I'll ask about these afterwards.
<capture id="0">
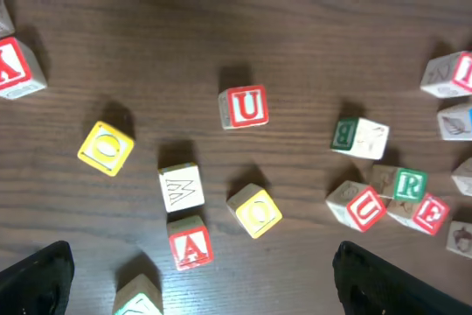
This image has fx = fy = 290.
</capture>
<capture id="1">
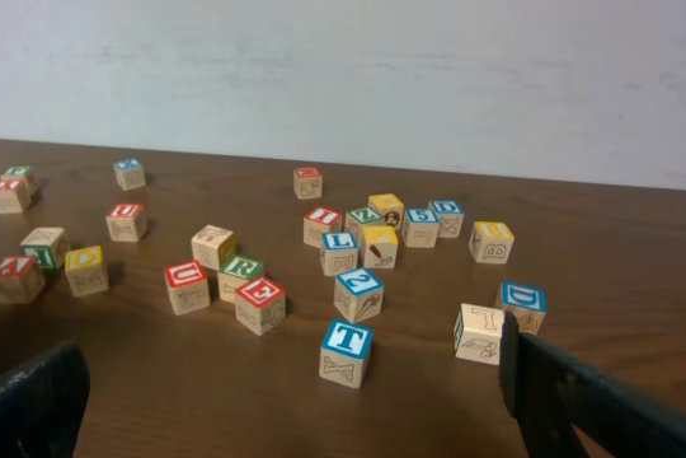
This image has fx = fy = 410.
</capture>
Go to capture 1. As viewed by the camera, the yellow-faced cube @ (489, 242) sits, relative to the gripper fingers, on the right.
